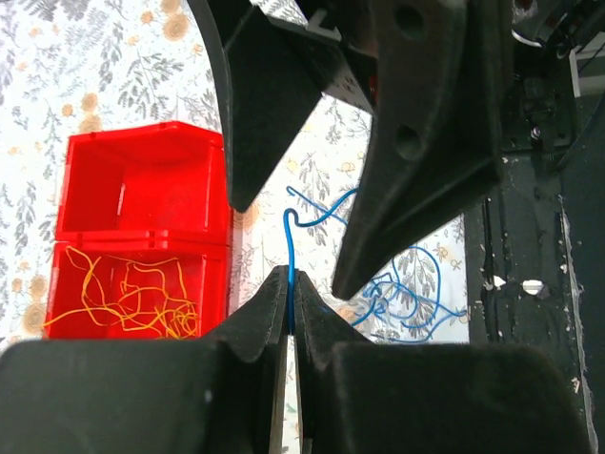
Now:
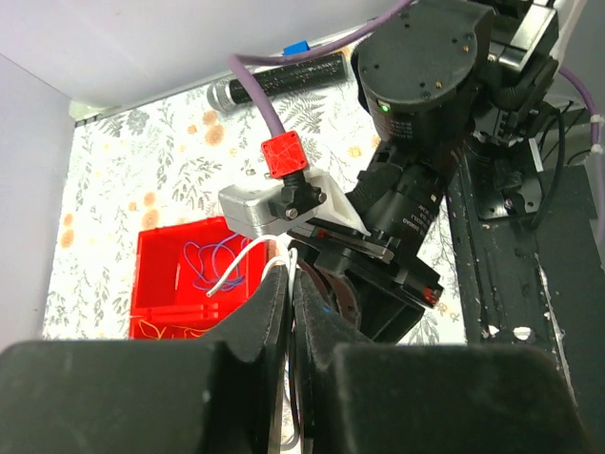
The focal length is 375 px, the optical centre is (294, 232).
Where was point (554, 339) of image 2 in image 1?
[569, 295]
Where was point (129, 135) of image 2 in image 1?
[64, 20]
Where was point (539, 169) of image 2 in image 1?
[577, 94]
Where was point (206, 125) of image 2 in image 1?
[165, 13]
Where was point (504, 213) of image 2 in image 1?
[528, 144]
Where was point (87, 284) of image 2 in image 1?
[7, 203]
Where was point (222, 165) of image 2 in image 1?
[184, 65]
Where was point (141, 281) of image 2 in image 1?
[70, 199]
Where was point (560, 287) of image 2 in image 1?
[584, 236]
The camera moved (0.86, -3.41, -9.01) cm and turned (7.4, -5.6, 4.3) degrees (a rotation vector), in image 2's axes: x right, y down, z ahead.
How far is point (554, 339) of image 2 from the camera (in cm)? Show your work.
In image 1: (569, 295)
Lens distortion: small
Without the rotation = (569, 295) rotated by (-7.4, 5.6, -4.3) degrees = (646, 329)
Disparity in x = 646 − 554 = 92 px
Pixels from centre = 646 − 294 = 352 px
Depth = (focal length × move right − pixels from centre × move ahead) ÷ disparity = (375 × 0.86 − 352 × (-9.01)) ÷ 92 = (322.5 − (-3171.52)) ÷ 92 = 3494.02 ÷ 92 = 38.0 cm
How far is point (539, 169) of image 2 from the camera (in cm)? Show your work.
In image 1: (577, 94)
Lens distortion: small
Without the rotation = (577, 94) rotated by (-7.4, 5.6, -4.3) degrees = (615, 115)
Disparity in x = 615 − 539 = 76 px
Pixels from centre = 615 − 294 = 321 px
Depth = (focal length × move right − pixels from centre × move ahead) ÷ disparity = (375 × 0.86 − 321 × (-9.01)) ÷ 76 = (322.5 − (-2892.21)) ÷ 76 = 3214.71 ÷ 76 = 42.3 cm
